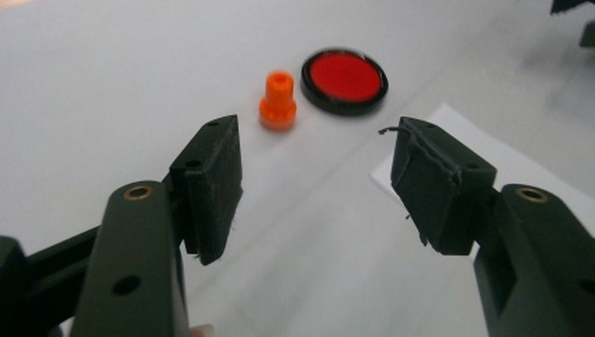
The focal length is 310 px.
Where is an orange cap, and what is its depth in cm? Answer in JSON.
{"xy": [278, 103], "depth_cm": 20.0}
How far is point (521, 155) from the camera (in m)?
0.228
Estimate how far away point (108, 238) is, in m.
0.061
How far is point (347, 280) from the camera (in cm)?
16.1
